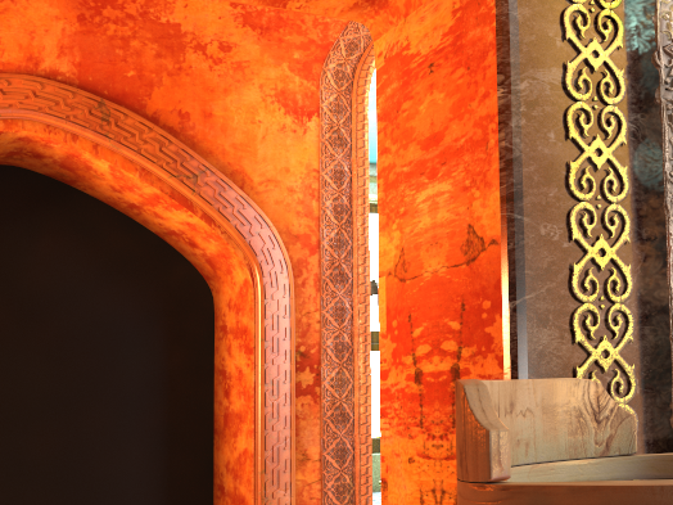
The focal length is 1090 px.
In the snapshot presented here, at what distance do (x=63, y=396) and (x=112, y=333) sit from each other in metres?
0.45

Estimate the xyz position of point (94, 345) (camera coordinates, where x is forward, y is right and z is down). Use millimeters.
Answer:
(7010, -1371, 554)

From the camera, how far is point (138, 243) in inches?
283

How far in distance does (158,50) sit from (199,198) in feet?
2.82

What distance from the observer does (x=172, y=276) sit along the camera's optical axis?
23.7ft

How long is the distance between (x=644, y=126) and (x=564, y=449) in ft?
6.28

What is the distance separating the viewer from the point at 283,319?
653 centimetres

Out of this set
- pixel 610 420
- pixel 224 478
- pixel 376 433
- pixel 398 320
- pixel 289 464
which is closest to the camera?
pixel 610 420

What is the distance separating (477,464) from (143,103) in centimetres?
506

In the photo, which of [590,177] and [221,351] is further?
[221,351]

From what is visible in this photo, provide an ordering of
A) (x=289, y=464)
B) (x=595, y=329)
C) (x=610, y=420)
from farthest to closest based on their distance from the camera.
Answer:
(x=289, y=464) > (x=595, y=329) > (x=610, y=420)

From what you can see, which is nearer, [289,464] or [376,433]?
[289,464]

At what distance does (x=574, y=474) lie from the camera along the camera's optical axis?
2130 millimetres

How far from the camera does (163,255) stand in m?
7.22

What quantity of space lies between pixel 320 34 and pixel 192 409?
2.42 m

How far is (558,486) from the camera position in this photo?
156 centimetres

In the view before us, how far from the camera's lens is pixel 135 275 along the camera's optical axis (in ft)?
23.4

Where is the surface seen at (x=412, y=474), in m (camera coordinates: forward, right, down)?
(4.12, 0.30, 0.83)

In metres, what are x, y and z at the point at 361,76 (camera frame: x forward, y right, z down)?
(6.85, 0.15, -1.07)

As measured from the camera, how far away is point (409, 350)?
420cm

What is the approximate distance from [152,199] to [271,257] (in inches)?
28.8

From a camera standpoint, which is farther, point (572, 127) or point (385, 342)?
point (385, 342)

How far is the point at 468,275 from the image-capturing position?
3.76 m
